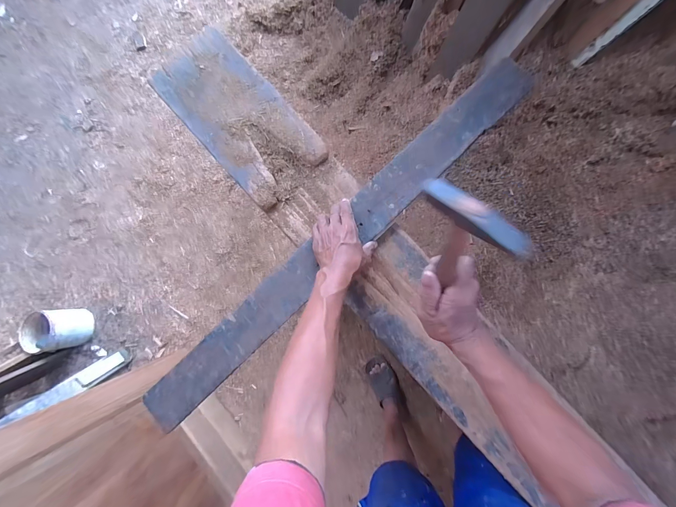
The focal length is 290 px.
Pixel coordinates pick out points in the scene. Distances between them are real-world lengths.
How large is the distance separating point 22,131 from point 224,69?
1.836 meters

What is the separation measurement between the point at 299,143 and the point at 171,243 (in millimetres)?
1123

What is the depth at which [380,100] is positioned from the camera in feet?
3.804

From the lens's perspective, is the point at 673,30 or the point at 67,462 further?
the point at 67,462

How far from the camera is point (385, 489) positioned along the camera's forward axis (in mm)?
692

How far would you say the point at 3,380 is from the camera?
1153 mm

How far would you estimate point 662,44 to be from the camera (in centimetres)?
60.1

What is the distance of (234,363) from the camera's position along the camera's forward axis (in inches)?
21.88

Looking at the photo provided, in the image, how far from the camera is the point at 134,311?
137.9cm

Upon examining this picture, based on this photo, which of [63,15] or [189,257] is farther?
[63,15]

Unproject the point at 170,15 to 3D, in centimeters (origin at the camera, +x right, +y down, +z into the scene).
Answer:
(-86.1, -122.5, 148.8)

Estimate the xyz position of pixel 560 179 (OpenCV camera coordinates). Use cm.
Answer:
(61.3, -20.5, 79.5)

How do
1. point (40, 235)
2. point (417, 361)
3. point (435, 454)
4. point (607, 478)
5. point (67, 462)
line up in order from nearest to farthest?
point (607, 478), point (417, 361), point (67, 462), point (435, 454), point (40, 235)

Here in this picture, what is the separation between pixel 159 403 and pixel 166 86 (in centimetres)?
63.8

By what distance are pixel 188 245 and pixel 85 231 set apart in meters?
0.579

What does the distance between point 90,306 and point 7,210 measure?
84.1 centimetres

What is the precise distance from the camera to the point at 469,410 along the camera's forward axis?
54.4 centimetres

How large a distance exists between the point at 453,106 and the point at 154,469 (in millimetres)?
1278

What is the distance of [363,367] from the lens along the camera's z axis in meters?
1.230

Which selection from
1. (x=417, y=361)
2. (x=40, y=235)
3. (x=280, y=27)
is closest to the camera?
(x=417, y=361)

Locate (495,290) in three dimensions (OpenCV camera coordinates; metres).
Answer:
(0.473, 0.110, 0.866)

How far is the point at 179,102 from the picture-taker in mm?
597

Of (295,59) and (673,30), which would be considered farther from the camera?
(295,59)
